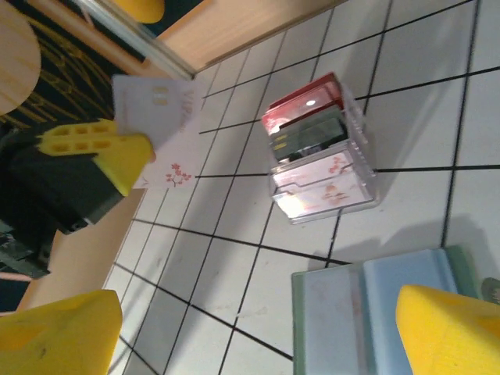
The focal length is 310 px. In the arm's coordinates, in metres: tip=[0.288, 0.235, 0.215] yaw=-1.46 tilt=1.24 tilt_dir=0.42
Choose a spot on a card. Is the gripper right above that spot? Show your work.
Card: pixel (155, 107)
Spot straight below the gripper: (450, 371)
Gap right in the image ≈ -0.065 m
Gap up in the image ≈ 0.135 m
Image right, in the arm's axes = (cos(yaw), sin(yaw)) = (cos(-1.46), sin(-1.46)) = (0.111, -0.994)
Image up, in the arm's axes = (-sin(yaw), cos(yaw)) = (0.994, 0.111)
Move = gap right × image right + gap up × image up = -0.065 × (0.111, -0.994) + 0.135 × (0.994, 0.111) = (0.127, 0.080) m
New position = tip + move = (0.288, 0.235) + (0.127, 0.080) = (0.415, 0.315) m
Distance to move = √(0.127² + 0.080²) = 0.150 m
Lined up (within 0.02 m)? 0.150 ≥ 0.02, so no
